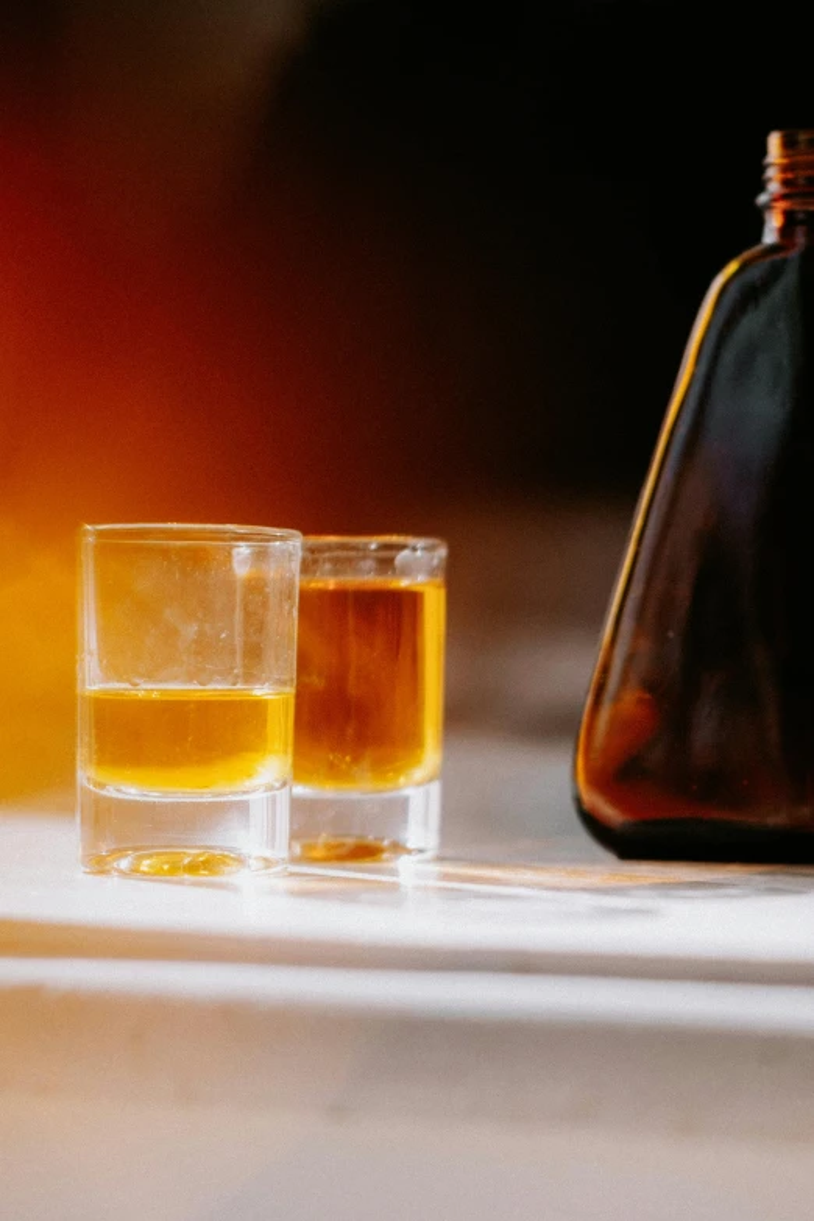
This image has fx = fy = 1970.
> Guess how far the glass of amber liquid located at 184,699 is from the lens. Use centimeters. Number only.
35.2
> Guess how far the point at 314,162 is from the lens. Use centimeters. Number only.
45.1
> Guess how far the glass rim located at 187,534 is from the lens. Use centimeters. Number only.
35.5
> Guess how far the amber liquid located at 186,738 is from the lens. Use centimeters. Number only.
35.0
> Guess how far the glass base located at 183,831 is from the lens. Use centimeters. Number only.
34.9
> Guess how far the point at 63,418 is from the lens. Use centimeters. Number only.
45.3
